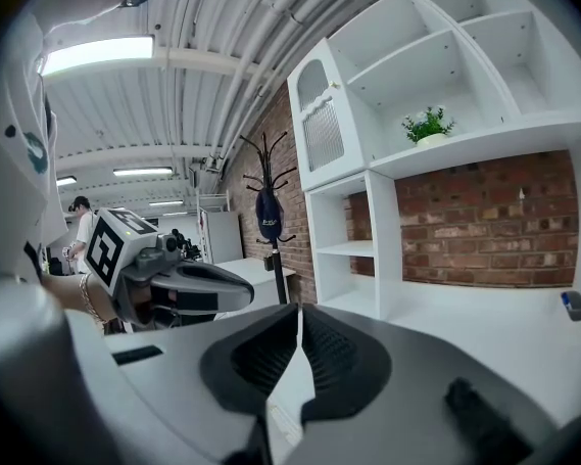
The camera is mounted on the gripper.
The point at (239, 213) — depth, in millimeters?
2655 millimeters
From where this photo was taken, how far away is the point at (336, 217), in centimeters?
70.9 centimeters
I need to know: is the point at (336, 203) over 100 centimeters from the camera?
no
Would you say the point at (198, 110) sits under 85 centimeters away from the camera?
no
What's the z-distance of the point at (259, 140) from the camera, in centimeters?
170.3 centimeters
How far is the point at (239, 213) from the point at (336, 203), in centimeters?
225.4 centimeters
